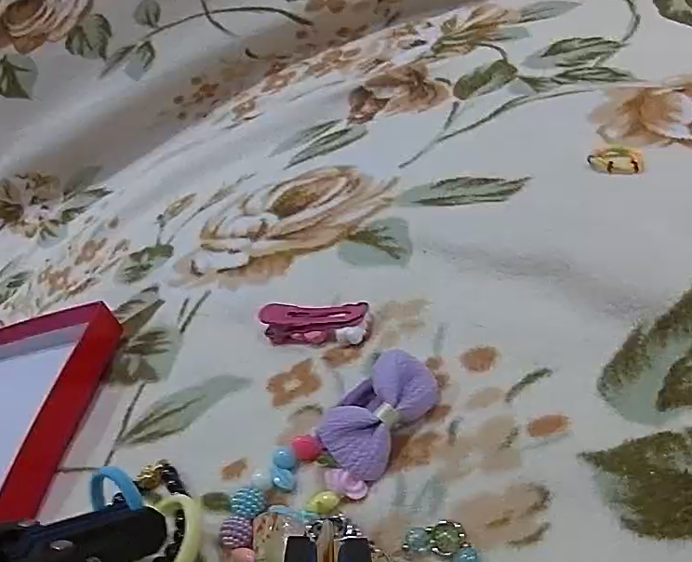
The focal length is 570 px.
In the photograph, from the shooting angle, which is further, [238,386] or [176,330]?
[176,330]

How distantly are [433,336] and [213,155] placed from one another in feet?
1.093

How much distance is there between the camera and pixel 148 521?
0.616 ft

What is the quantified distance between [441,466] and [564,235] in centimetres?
12.4

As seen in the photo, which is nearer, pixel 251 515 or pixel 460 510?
pixel 460 510

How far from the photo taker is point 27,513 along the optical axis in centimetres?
25.5

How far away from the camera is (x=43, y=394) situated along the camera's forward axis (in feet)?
1.143

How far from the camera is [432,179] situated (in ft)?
1.094

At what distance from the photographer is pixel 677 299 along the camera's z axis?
0.634 ft

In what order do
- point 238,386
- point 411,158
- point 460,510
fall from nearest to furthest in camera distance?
point 460,510 < point 238,386 < point 411,158

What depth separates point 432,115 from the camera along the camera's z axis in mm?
397

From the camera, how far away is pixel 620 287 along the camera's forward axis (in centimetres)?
21.2

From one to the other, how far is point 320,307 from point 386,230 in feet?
0.195

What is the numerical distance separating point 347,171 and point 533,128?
125 mm

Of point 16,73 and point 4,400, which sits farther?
point 16,73

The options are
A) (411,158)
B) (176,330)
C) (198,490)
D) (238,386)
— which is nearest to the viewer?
(198,490)

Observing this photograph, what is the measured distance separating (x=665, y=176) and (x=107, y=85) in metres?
0.529

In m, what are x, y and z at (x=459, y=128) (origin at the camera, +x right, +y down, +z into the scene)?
(0.075, -0.104, 0.371)

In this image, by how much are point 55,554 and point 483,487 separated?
14.0 centimetres

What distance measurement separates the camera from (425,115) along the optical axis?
1.322 ft

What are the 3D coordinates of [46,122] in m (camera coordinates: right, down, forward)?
(-0.326, -0.194, 0.567)

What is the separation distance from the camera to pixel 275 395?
0.254 metres

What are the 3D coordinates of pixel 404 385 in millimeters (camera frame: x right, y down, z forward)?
(21, 38, 206)
